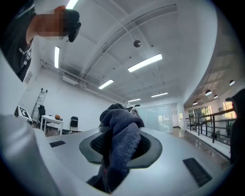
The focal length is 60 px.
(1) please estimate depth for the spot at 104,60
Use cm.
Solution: 252.1
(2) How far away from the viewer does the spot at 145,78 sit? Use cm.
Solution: 363.9
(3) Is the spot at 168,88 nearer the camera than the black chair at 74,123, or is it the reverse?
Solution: black chair at 74,123
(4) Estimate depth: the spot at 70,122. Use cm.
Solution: 264.5
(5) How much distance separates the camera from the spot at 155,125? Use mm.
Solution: 4164
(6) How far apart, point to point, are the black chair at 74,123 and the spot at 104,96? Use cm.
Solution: 284.3
